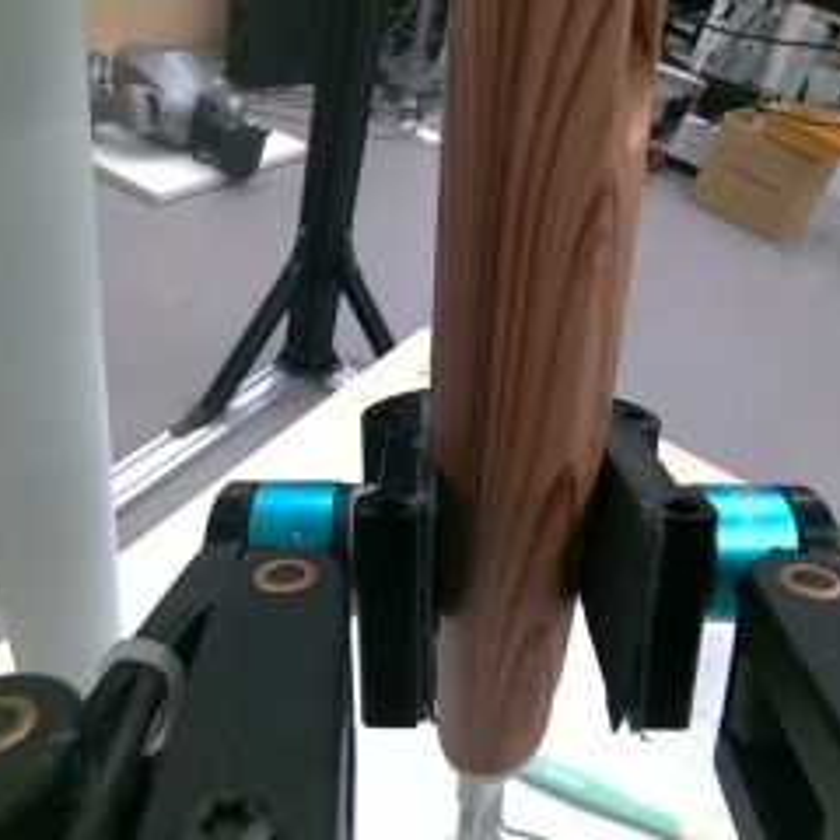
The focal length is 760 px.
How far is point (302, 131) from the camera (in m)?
2.77
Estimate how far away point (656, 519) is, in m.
0.07
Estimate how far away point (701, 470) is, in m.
0.72
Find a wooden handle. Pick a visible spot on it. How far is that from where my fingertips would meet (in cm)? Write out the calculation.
Where the fingertips would meet: pixel (501, 461), depth ~ 11.2 cm
Wooden handle: pixel (551, 68), depth ~ 6.6 cm
Ahead = object depth - fingertip depth = 6.6 - 11.2 = -4.6 cm
Right of the fingertips ~ 0.0 cm
Down from the fingertips ~ -3.7 cm
Distance = sqrt(ahead**2 + right**2 + down**2) = sqrt((-4.6)**2 + 0.0**2 + (-3.7)**2) = 5.9 cm
